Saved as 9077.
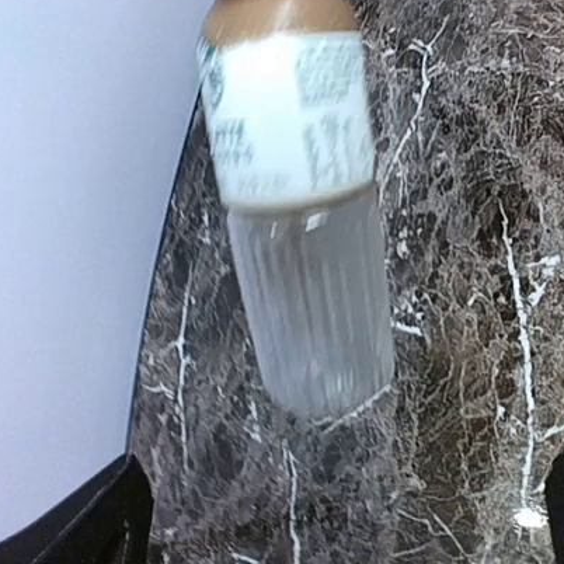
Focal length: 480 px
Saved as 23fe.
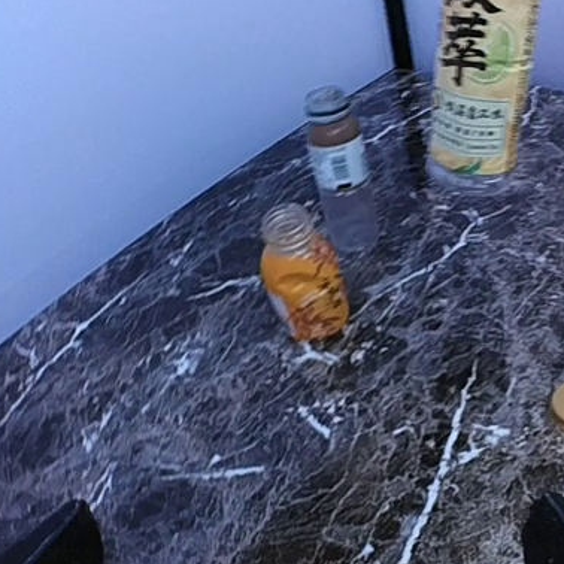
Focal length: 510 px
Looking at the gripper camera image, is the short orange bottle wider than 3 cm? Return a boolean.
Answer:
true
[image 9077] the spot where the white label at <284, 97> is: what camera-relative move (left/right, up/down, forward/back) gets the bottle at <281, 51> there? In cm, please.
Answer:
0.1 cm right; 1.2 cm down; 0.5 cm forward
